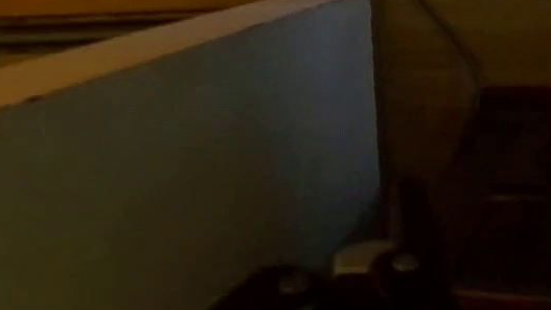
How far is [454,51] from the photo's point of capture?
957 millimetres

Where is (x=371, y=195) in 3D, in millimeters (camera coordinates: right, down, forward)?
(129, 54, 1017)

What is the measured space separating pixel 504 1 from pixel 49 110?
62.3 centimetres

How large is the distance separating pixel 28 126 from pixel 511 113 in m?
0.59

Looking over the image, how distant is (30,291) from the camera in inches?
18.79

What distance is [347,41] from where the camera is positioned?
89.8 centimetres

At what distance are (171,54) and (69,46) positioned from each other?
1.626ft

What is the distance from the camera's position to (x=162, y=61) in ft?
1.89

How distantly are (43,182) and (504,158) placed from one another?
453 mm

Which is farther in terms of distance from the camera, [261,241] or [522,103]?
[522,103]

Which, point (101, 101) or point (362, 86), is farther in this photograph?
point (362, 86)

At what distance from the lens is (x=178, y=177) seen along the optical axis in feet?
1.99

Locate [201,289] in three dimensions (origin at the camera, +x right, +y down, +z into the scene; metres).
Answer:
(-0.060, 0.112, 0.650)

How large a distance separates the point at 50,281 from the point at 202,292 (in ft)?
0.59

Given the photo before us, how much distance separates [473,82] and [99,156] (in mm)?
579

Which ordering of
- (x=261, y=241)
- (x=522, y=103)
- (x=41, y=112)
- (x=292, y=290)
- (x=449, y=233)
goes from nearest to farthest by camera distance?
(x=292, y=290) → (x=41, y=112) → (x=449, y=233) → (x=261, y=241) → (x=522, y=103)

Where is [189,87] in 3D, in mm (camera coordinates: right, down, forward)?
(-66, -53, 610)

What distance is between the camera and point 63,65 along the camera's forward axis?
1.844ft

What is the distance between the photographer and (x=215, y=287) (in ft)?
2.20

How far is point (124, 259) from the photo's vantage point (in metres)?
0.56

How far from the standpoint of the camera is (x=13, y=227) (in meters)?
0.46

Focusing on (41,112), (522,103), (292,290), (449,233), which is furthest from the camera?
(522,103)

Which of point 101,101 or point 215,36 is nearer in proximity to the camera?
point 101,101
